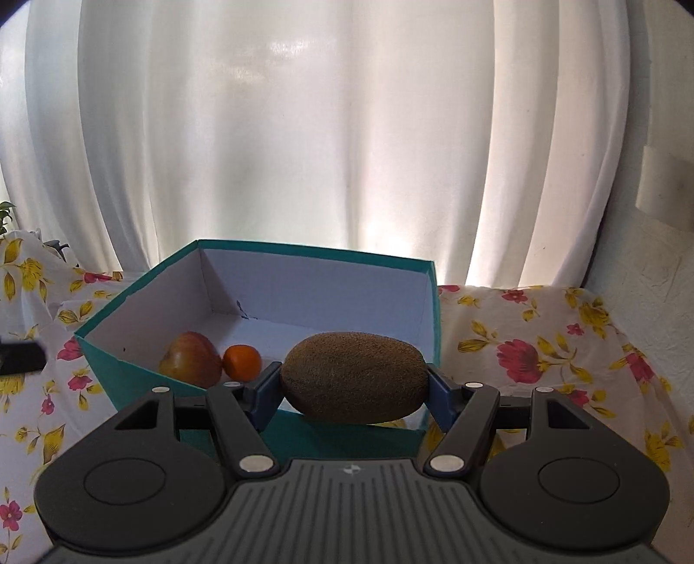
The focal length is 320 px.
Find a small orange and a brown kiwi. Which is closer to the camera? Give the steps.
Small orange: pixel (242, 362), depth ~ 29.2 cm
Brown kiwi: pixel (354, 376), depth ~ 11.4 cm
Compare the depths: 11.4 < 29.2
Closer: brown kiwi
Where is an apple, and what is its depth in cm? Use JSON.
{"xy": [191, 360], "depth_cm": 25.8}
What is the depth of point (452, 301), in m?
0.446
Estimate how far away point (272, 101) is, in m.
0.349
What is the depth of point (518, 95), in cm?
31.0
